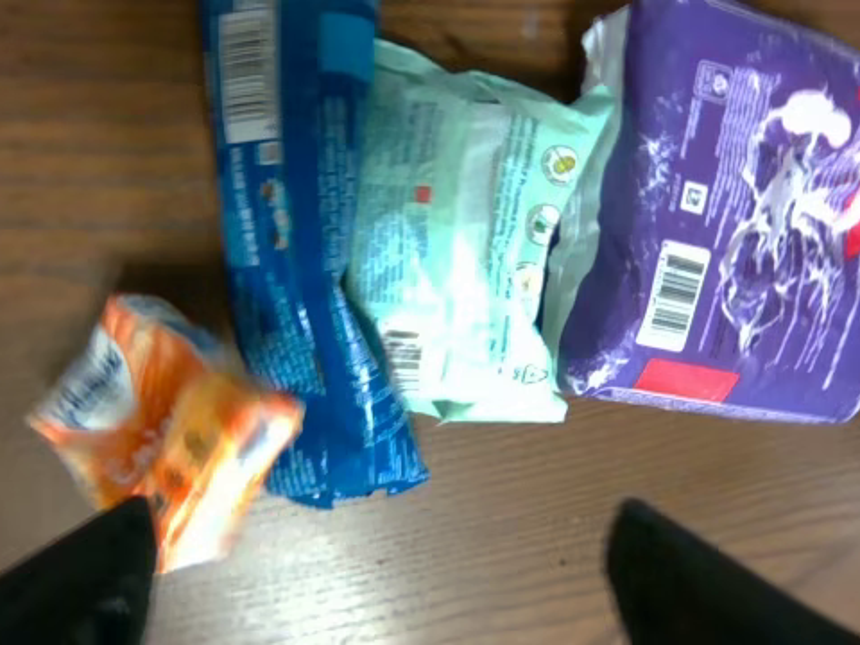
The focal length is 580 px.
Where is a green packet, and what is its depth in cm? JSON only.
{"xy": [475, 146], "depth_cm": 17.7}
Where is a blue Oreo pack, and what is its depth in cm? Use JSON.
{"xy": [289, 47], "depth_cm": 16.1}
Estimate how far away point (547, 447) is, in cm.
24.6
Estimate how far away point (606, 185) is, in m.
0.181
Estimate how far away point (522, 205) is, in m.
0.181
